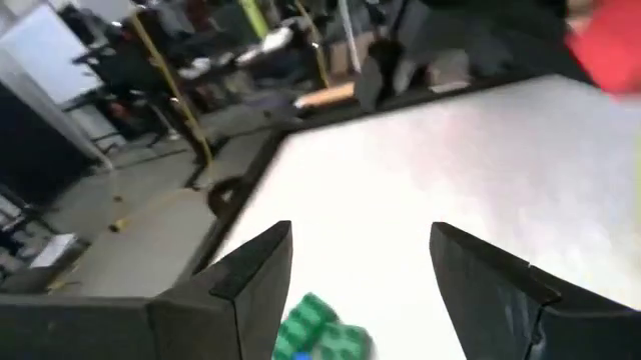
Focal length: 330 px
how far is it the green brick located at x=321, y=330 to the spot at pixel x=63, y=224
a: 8713 millimetres
b: 2053 millimetres
c: 4229 millimetres
c

Next, the distance between the spot at pixel x=316, y=98 and the spot at pixel x=407, y=259.
a: 468 millimetres
b: 726 millimetres
a

How much further away from here is the spot at pixel x=316, y=98 than the spot at pixel x=531, y=208?
a: 206 millimetres
b: 395 millimetres
b

Guess how far the green brick located at x=321, y=330 is from the lens.
a: 172 millimetres
b: 68 millimetres
c: 108 millimetres
d: 273 millimetres
d

